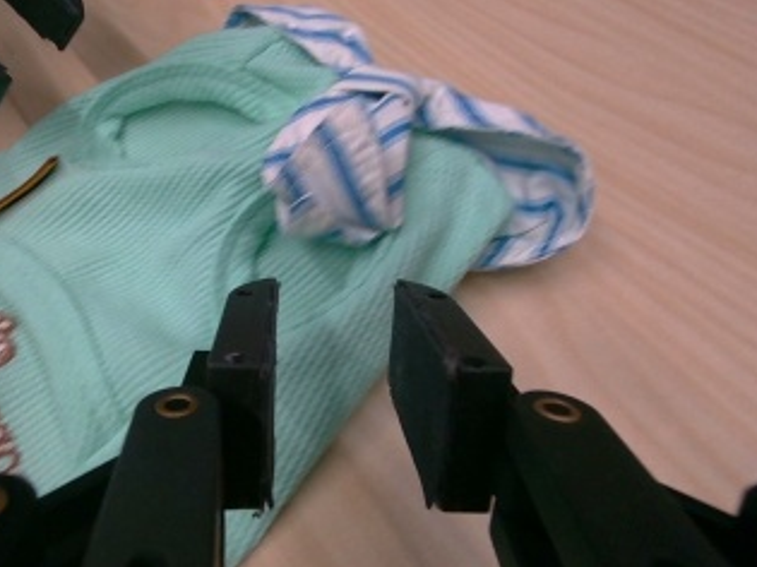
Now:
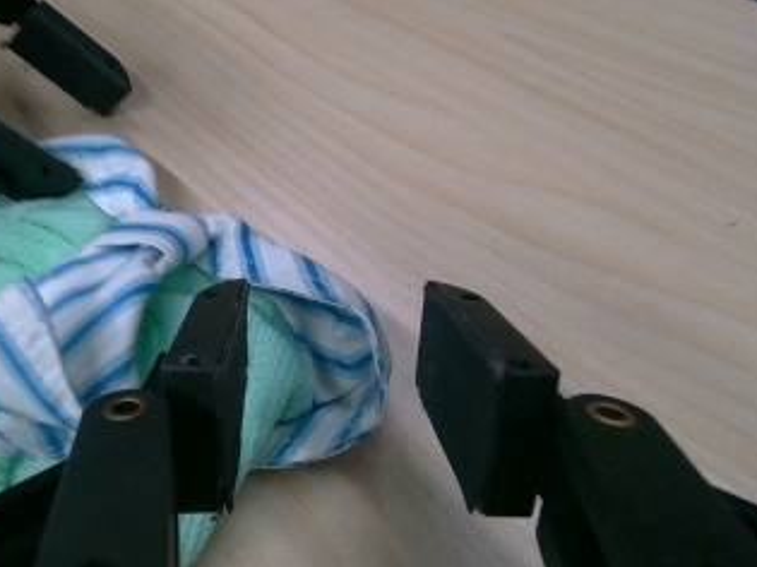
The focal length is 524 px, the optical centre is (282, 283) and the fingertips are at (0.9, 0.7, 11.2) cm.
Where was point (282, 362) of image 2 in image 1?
[492, 198]
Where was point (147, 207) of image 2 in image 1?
[366, 63]
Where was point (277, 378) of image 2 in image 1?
[485, 214]
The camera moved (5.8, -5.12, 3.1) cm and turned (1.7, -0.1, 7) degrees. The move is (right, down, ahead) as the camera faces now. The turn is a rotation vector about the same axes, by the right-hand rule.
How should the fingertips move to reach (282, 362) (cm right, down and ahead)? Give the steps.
In image 1: (492, 198)
Lens distortion: small
Corrected for the turn = (492, 198) rotated by (-1.7, 0.1, -7) degrees = (481, 189)
Disparity in x = 481 - 282 = 199 px
Pixels from centre = 481 - 282 = 199 px
Depth = (focal length · move right - pixels from centre · move ahead) / disparity = (524 · 5.8 - 199 · 3.1) / 199 = (3039.2 - 616.9) / 199 = 2422.3 / 199 = 12.2 cm
Right of the camera = (x - centre x) · depth / focal length = (282 - 282) · 12.2 / 524 = 0.0 cm
Down from the camera = (y - centre y) · depth / focal length = (362 - 283) · 12.2 / 524 = 1.8 cm
Offset = (right, down, depth) - fingertips = (0.0, 1.8, 12.2) - (0.9, 0.7, 11.2) = (-0.9, 1.1, 1.0) cm
Between the fingers? maybe
